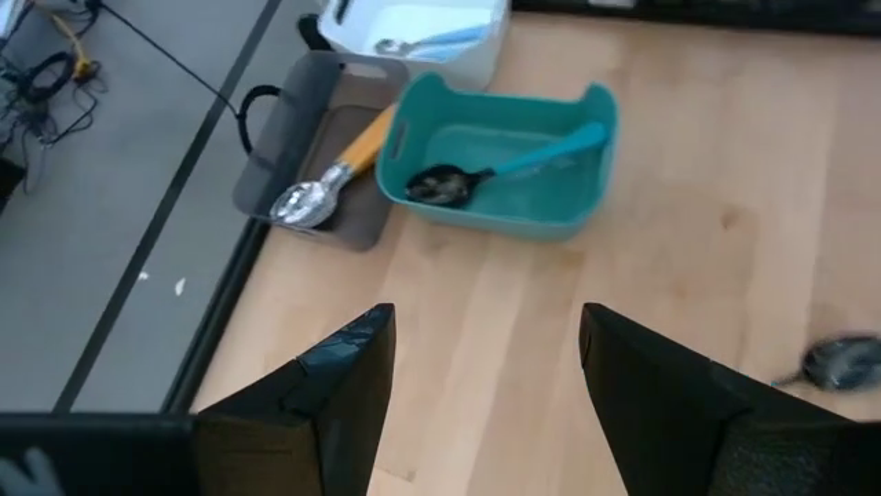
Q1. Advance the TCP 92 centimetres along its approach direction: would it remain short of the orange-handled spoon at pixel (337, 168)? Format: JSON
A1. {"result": false}

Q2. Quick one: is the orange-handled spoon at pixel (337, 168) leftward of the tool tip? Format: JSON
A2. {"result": true}

